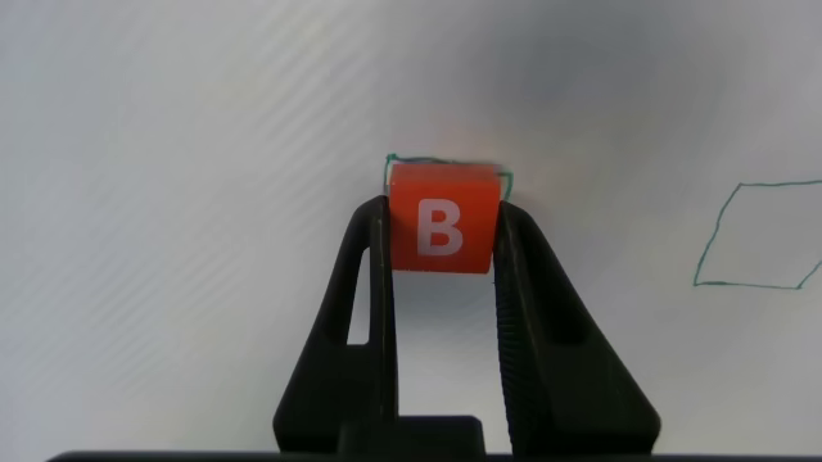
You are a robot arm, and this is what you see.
Q1. How far should the jaws open to grab the block?
A1. 1 inch

